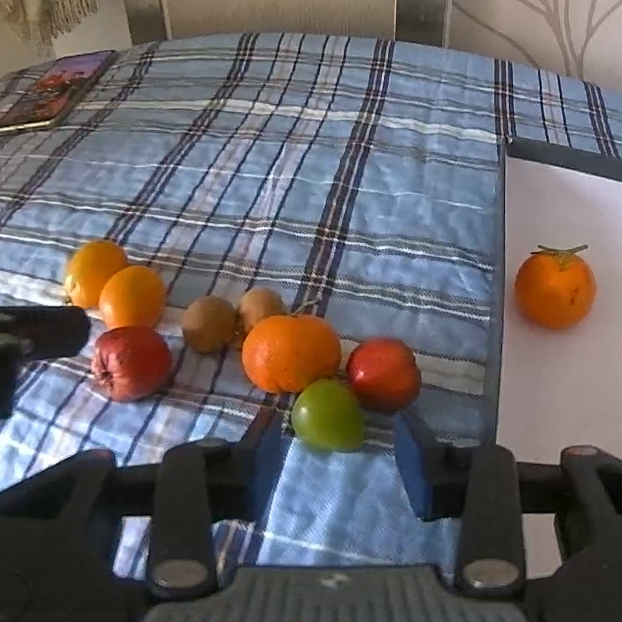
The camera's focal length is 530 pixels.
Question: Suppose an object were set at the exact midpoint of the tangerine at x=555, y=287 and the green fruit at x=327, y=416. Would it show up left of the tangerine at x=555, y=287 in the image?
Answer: Yes.

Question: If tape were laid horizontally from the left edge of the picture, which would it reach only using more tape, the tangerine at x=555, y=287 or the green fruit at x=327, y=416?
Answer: The tangerine.

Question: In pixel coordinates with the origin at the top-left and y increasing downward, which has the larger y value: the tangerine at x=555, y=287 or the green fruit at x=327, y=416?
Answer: The green fruit.

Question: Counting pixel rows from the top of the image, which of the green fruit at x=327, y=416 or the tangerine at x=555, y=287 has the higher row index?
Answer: The green fruit.

